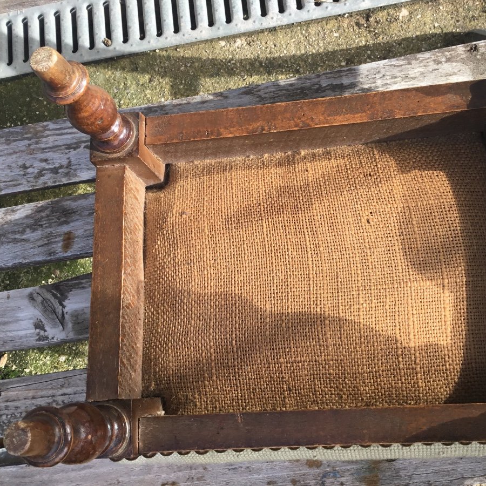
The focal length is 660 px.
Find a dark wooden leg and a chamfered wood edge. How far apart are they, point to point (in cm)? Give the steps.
Dark wooden leg: at (79, 432), depth: about 43.3 cm
Chamfered wood edge: at (339, 427), depth: about 45.9 cm
Offset across the image: about 17.3 cm
Depth offset = 45.9 - 43.3 = 2.6 cm
Straight-line distance = sqrt(offset across the image^2 + depth offset^2) = sqrt(17.3^2 + 2.6^2) = 17.5 cm
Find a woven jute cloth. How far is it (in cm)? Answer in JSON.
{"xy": [337, 279], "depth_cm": 52.0}
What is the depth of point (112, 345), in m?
0.497
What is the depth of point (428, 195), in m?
0.534
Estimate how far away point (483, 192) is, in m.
0.535
